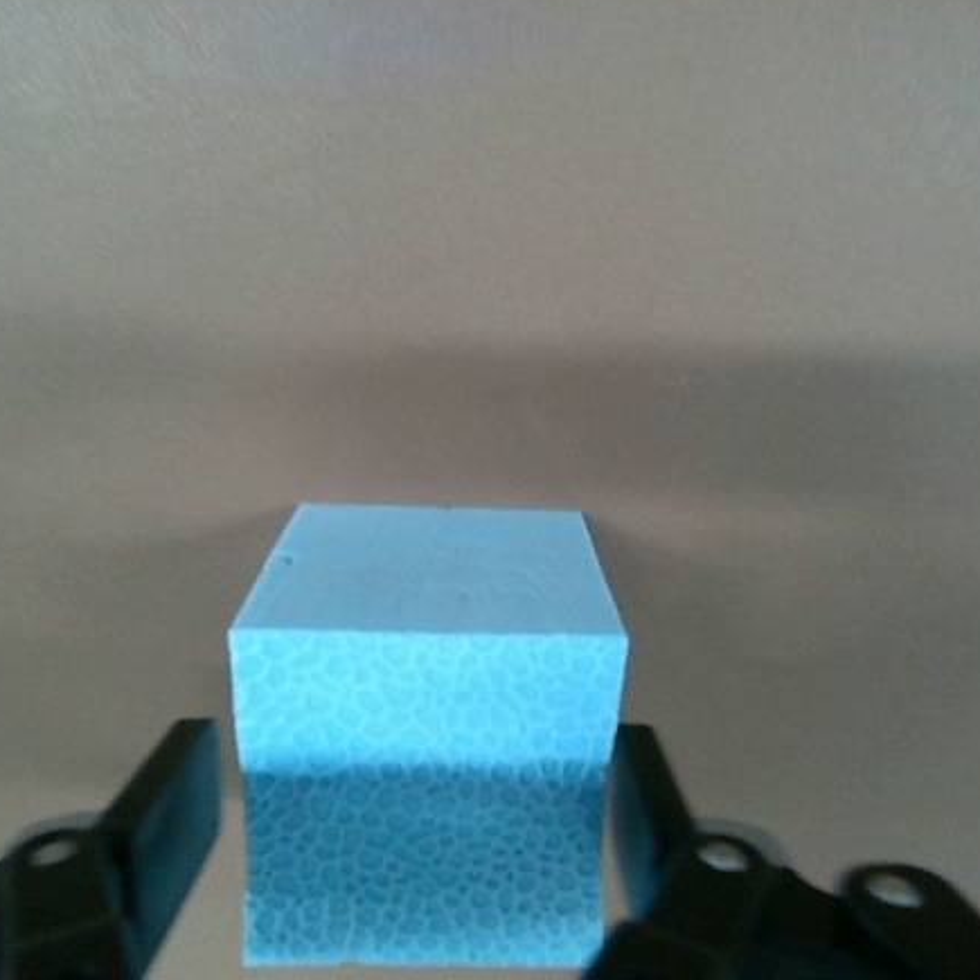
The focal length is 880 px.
distance from fingertips to the block at (426,767) (mm) = 29
